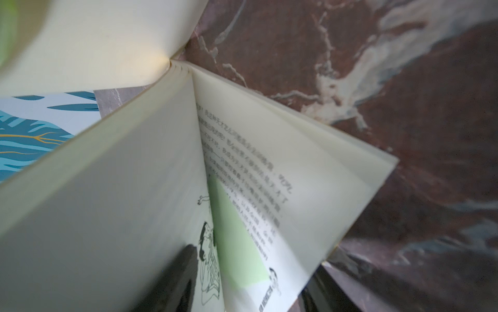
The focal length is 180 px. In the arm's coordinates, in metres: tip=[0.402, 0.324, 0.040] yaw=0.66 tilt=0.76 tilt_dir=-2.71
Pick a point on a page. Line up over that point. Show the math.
Page: pixel (294, 195)
Where the gripper would land: (262, 237)
Gap right in the image ≈ 0.017 m
Gap up in the image ≈ 0.033 m
Image right, in the arm's axes = (cos(yaw), sin(yaw)) = (cos(0.66), sin(0.66)) = (0.790, 0.613)
Image up, in the arm's axes = (-sin(yaw), cos(yaw)) = (-0.613, 0.790)
Move = gap right × image right + gap up × image up = 0.017 × (0.790, 0.613) + 0.033 × (-0.613, 0.790) = (-0.007, 0.036) m
New position = tip + move = (0.402, 0.324) + (-0.007, 0.036) = (0.395, 0.360) m
Distance to move = √((-0.007)² + 0.036²) = 0.037 m
Lined up already (within 0.02 m)? 0.037 ≥ 0.02, so no
